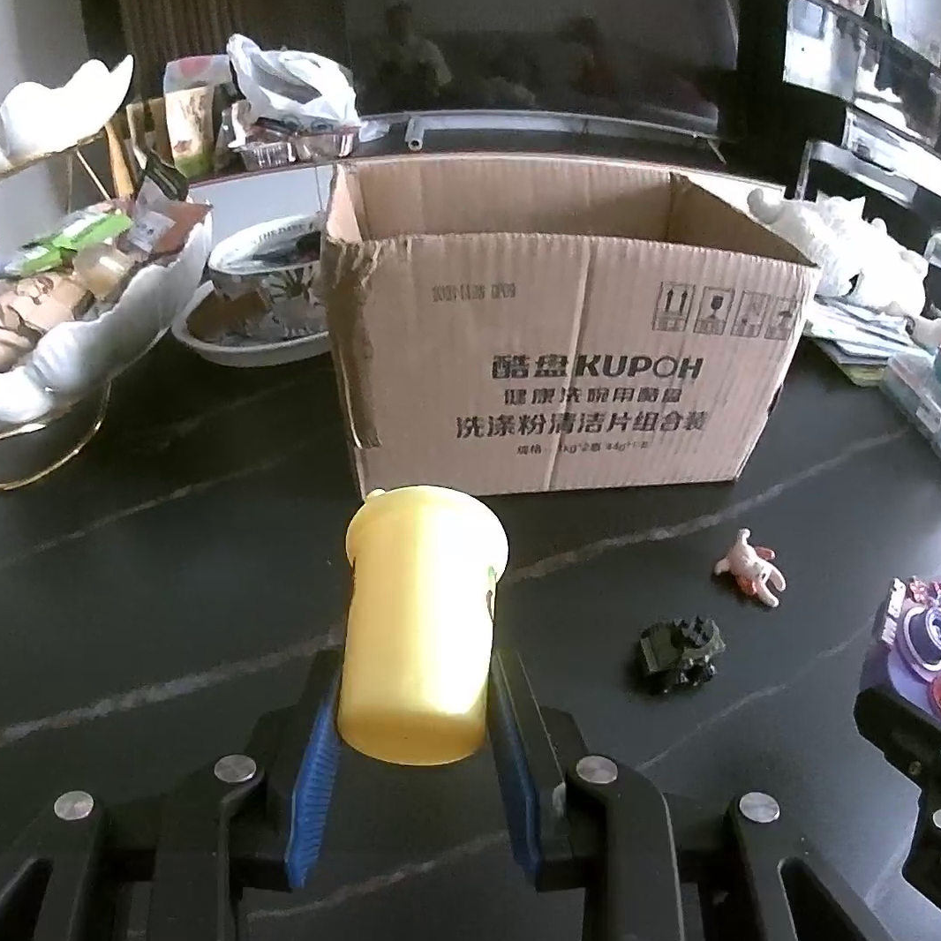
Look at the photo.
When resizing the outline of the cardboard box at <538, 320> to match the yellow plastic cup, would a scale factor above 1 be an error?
yes
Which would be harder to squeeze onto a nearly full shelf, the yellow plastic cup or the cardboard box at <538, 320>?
the cardboard box
